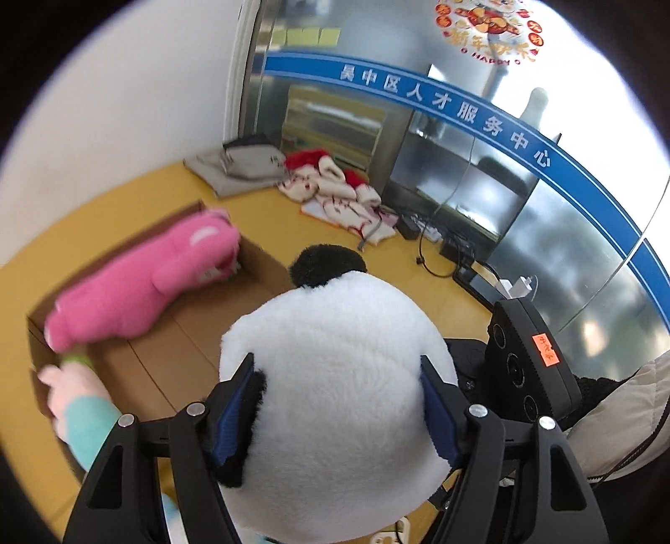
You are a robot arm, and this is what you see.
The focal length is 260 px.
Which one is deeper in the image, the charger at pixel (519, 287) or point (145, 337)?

the charger at pixel (519, 287)

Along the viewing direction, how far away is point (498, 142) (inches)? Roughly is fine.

19 inches

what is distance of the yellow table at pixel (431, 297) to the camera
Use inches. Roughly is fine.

21 inches

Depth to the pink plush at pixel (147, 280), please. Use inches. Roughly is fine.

11 inches

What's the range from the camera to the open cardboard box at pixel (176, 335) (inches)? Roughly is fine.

14 inches

